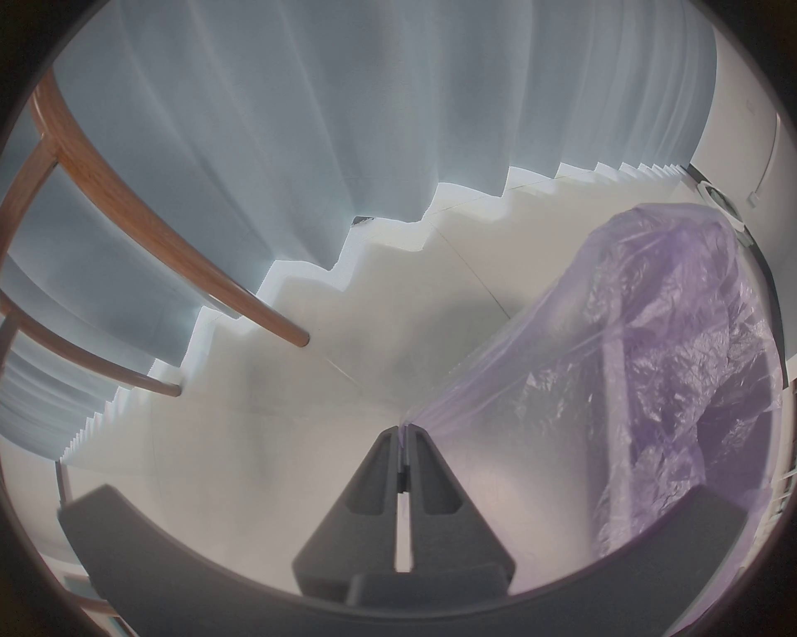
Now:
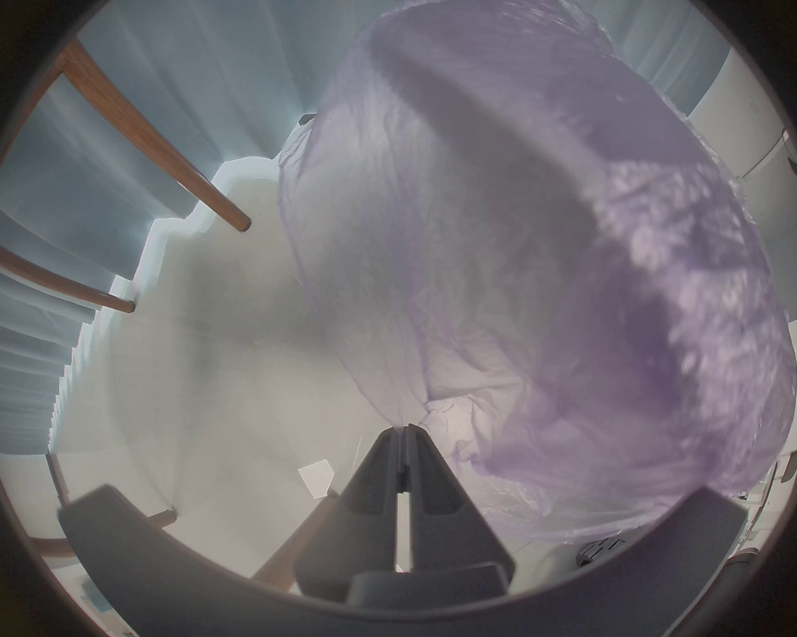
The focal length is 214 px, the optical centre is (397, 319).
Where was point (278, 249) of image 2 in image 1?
[342, 374]
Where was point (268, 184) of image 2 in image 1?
[326, 289]
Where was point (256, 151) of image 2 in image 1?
[311, 259]
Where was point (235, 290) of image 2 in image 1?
[297, 410]
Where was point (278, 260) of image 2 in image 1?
[343, 387]
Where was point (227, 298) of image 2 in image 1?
[288, 417]
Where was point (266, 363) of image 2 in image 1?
[333, 490]
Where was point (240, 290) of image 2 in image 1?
[302, 412]
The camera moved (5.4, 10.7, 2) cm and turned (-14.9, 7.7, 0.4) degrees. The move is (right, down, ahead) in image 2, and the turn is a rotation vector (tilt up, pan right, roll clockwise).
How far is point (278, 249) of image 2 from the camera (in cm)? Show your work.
Same point in image 1: (342, 374)
Lens distortion: too large to triangulate
Depth ≈ 28.7 cm
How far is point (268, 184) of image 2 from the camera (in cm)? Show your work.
Same point in image 1: (326, 289)
Lens distortion: too large to triangulate
Depth ≈ 31.8 cm
